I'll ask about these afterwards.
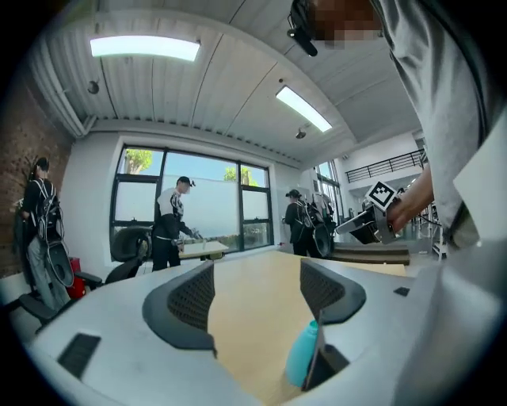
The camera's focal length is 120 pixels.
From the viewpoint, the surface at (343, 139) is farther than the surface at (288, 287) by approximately 2.00 m.
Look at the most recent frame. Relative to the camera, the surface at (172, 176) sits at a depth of 2.12 m.
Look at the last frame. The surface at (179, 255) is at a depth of 1.16 m.
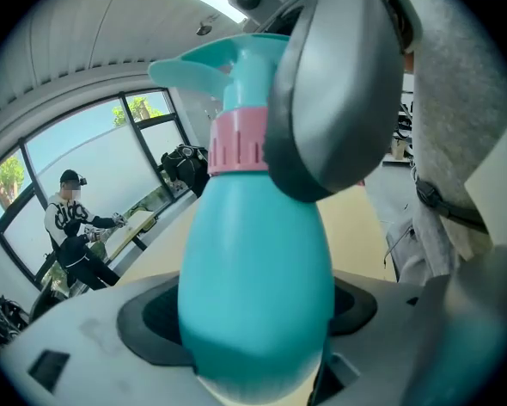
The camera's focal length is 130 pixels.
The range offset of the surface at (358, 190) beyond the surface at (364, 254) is 0.19 m.
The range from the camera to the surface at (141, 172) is 1.74 m.
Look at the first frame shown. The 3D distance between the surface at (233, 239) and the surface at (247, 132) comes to 2.40 m.
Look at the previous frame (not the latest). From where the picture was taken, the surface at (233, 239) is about 2.64 m away.
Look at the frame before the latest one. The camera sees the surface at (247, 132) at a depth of 2.36 m.
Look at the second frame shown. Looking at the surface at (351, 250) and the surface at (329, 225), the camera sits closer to the surface at (351, 250).
